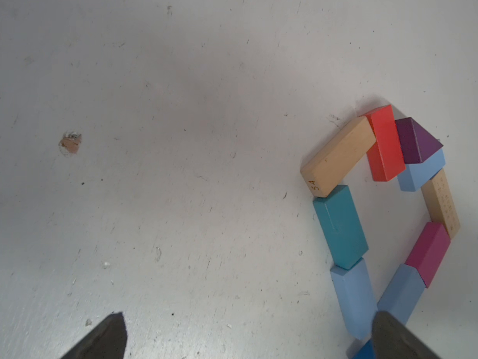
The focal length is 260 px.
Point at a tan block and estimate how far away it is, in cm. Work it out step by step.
Pixel: (327, 167)
Opposite edges: (327, 143), (351, 168)
Span in the image = √((351 - 327)² + (168 - 143)²) = 35 px
Actual span ≈ 2.9 cm
Depth = focal length × actual span / span in the image = 260 × 2.9 / 35 = 21.5 cm
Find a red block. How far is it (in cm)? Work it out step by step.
Pixel: (384, 155)
Opposite edges: (374, 109), (390, 179)
Span in the image = √((390 - 374)² + (179 - 109)²) = 72 px
Actual span ≈ 6.3 cm
Depth = focal length × actual span / span in the image = 260 × 6.3 / 72 = 22.8 cm
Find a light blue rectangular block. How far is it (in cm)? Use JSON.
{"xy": [415, 176], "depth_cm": 26.0}
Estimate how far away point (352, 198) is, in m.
0.244
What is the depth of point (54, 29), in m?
0.140
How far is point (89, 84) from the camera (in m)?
0.147
